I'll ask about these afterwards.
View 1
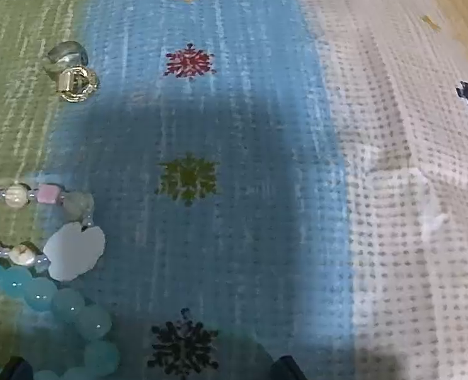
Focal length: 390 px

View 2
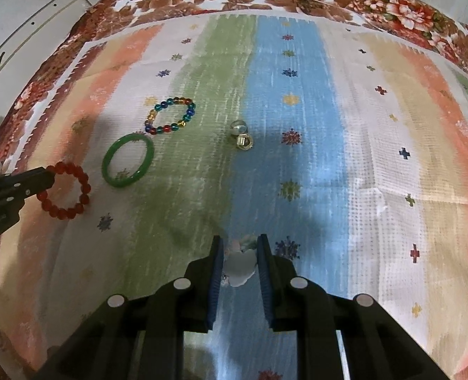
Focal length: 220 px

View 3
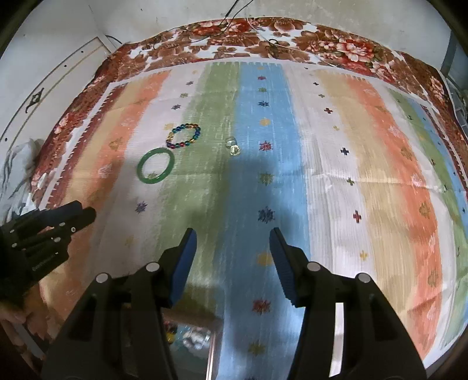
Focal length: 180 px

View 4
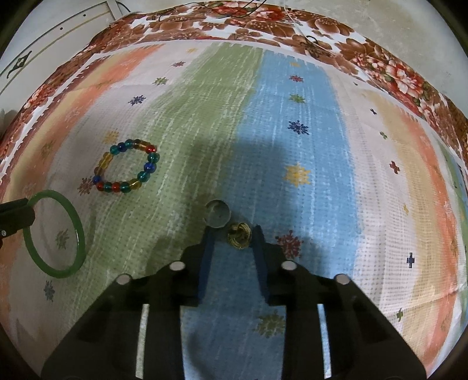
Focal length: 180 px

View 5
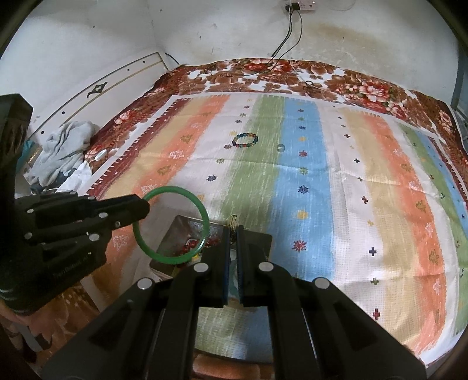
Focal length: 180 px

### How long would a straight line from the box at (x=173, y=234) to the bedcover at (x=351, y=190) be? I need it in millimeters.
Roughly 347 millimeters

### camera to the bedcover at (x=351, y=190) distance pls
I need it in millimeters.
Roughly 318 millimeters

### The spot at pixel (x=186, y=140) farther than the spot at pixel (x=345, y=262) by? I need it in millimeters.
Roughly 266 millimeters

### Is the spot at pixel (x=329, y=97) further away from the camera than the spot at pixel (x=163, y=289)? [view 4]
Yes

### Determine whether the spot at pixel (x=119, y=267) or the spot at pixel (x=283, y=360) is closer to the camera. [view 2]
The spot at pixel (x=283, y=360)

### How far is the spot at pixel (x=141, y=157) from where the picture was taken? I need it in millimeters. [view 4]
Roughly 146 millimeters

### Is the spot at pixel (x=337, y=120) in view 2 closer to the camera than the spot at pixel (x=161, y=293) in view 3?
No

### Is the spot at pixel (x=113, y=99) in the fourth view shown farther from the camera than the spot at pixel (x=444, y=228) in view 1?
Yes

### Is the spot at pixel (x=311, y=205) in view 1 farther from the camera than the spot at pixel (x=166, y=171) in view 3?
No

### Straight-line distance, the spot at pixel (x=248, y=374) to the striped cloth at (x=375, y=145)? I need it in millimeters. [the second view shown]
Roughly 266 millimeters

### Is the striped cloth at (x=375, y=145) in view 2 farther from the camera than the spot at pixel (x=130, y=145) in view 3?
No

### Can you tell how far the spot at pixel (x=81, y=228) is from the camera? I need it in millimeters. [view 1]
Roughly 126 millimeters

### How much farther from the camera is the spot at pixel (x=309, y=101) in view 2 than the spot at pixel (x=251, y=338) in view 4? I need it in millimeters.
155 millimeters

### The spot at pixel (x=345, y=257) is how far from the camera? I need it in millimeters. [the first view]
Roughly 130 millimeters

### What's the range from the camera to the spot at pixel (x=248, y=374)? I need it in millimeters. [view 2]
Roughly 134 millimeters

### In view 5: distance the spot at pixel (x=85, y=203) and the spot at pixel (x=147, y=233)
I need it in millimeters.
Roughly 204 millimeters

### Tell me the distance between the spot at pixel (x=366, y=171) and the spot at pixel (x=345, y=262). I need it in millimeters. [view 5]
Roughly 240 millimeters

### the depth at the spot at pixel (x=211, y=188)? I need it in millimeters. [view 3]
Roughly 262 millimeters

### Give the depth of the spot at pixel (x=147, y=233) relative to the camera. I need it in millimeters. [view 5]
Roughly 301 millimeters

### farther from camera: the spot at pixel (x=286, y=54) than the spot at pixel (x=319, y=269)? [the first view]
Yes

